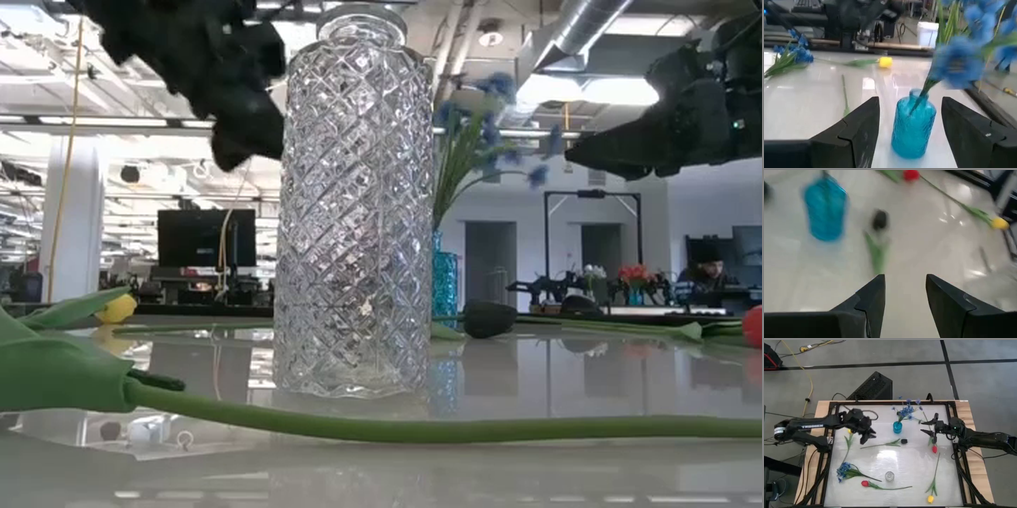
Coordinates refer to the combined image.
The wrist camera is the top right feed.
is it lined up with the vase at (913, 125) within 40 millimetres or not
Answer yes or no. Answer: no
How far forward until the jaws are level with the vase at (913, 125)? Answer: around 12.9 centimetres
